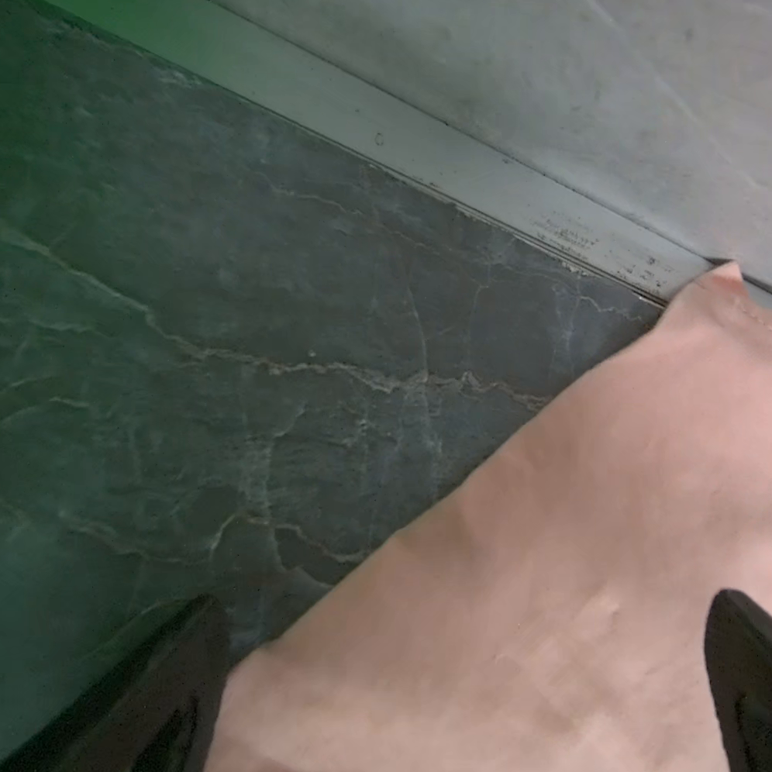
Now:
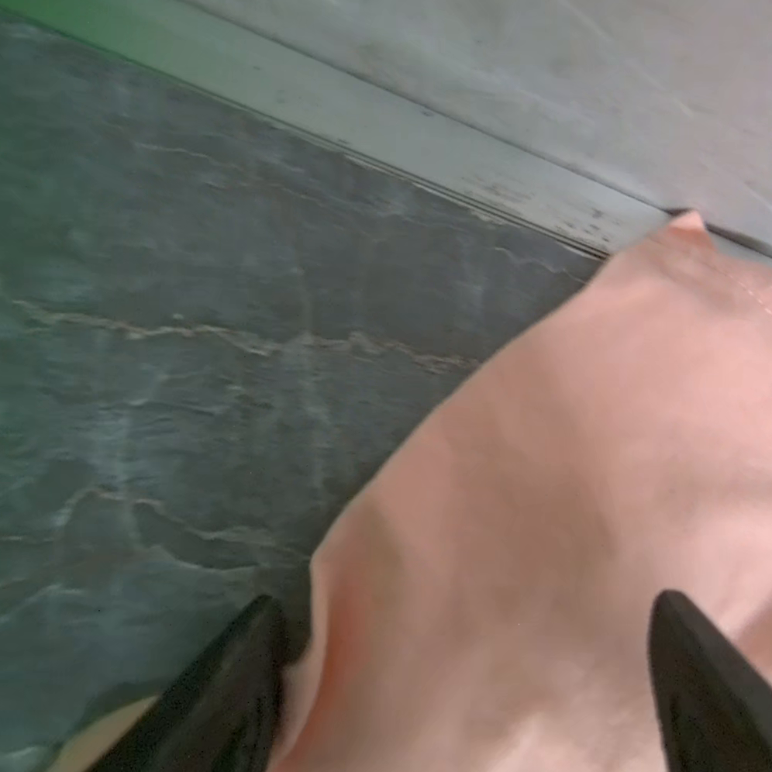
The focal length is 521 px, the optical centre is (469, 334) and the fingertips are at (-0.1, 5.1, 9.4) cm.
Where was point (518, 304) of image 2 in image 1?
[596, 345]
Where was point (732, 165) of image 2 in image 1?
out of view
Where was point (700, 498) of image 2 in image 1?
[741, 525]
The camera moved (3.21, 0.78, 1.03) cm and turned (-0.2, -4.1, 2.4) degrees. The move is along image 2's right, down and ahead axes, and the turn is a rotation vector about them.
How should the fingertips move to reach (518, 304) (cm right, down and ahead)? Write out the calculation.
Same point in image 1: (596, 345)
Lens distortion: small
With the camera's turn undone = (596, 345) rotated by (0.2, 4.1, -2.4) degrees = (637, 337)
Disparity in x = 637 − 518 = 119 px
Pixels from centre = 637 − 469 = 168 px
Depth = (focal length × move right − pixels from centre × move ahead) ÷ disparity = (521 × 3.21 − 168 × 1.03) ÷ 119 = (1672.41 − 173.04) ÷ 119 = 1499.37 ÷ 119 = 12.6 cm
Right of the camera = (x − centre x) × depth ÷ focal length = (518 − 469) × 12.6 ÷ 521 = 1.2 cm
Down from the camera = (y − centre y) × depth ÷ focal length = (304 − 334) × 12.6 ÷ 521 = -0.7 cm
Offset = (right, down, depth) − fingertips = (1.2, -0.7, 12.6) − (-0.1, 5.1, 9.4) = (1.3, -5.8, 3.2) cm
Would the fingertips close on that exact spot? no
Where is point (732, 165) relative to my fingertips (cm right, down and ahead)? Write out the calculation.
Same point in image 1: out of view, so can't triangulate
Depth by eye ≈ 13.1 cm
Right of the camera ≈ 6.6 cm
Down from the camera ≈ -4.0 cm
Offset = (right, down, depth) − fingertips = (6.6, -4.0, 13.1) − (-0.1, 5.1, 9.4) = (6.7, -9.1, 3.7) cm
Would the fingertips close on that exact spot? no
